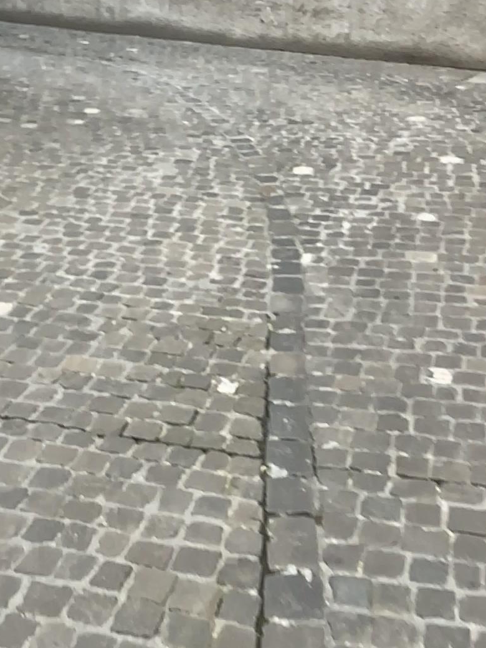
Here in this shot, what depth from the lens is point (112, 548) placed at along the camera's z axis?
2.32 meters

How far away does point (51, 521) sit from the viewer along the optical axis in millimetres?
2404

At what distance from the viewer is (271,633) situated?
209cm

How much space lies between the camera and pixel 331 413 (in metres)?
2.90

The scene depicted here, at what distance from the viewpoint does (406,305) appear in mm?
3588

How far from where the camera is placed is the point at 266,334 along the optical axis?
3378mm

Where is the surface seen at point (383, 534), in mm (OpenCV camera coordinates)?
(327, 492, 2377)

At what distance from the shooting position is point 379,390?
119 inches

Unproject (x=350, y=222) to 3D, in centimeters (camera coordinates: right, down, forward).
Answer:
(47, -44, 436)

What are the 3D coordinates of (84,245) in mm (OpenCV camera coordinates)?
(-652, -323, 4080)

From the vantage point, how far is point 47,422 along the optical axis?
9.25ft

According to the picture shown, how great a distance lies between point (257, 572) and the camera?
7.42 feet

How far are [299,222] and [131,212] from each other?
0.75 m
